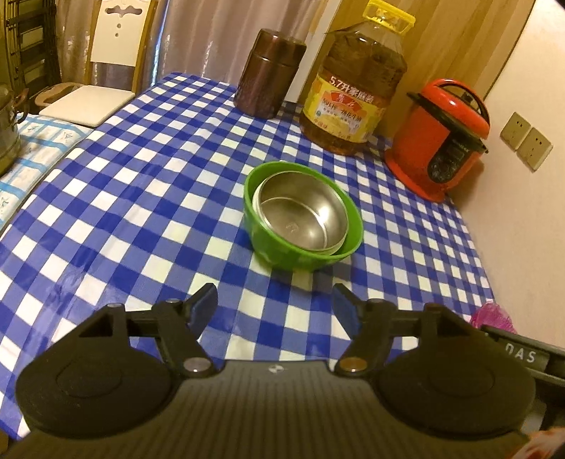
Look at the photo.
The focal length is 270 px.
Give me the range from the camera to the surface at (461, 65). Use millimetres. 506mm.
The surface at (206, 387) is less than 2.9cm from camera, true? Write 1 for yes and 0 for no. 0
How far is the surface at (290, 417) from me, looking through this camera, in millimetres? 45mm.
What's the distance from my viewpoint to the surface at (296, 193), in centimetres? 35.4cm.
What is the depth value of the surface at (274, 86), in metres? 0.518m.
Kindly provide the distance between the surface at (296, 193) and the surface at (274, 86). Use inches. 12.2in.
